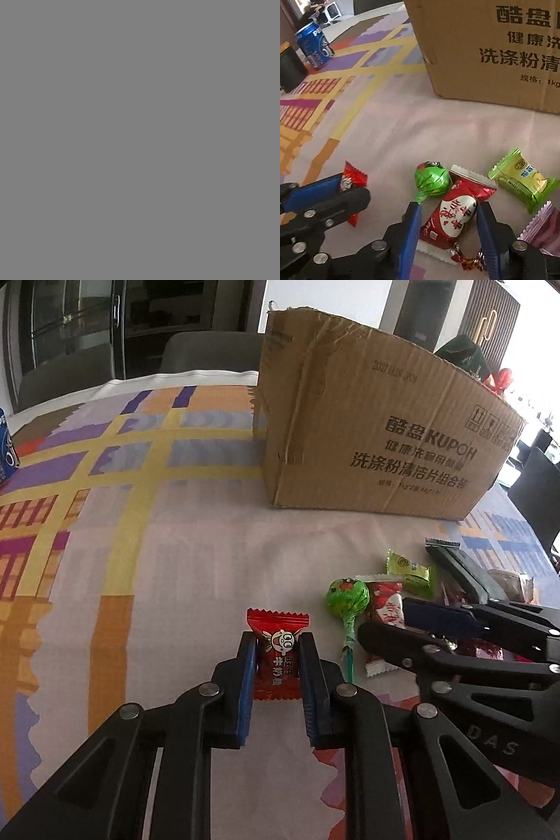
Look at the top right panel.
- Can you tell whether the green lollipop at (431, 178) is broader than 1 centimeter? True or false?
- True.
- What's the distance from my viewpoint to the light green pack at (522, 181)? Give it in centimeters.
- Approx. 12.0 centimeters.
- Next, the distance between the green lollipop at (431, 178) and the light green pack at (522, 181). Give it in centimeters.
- Approx. 5.9 centimeters.
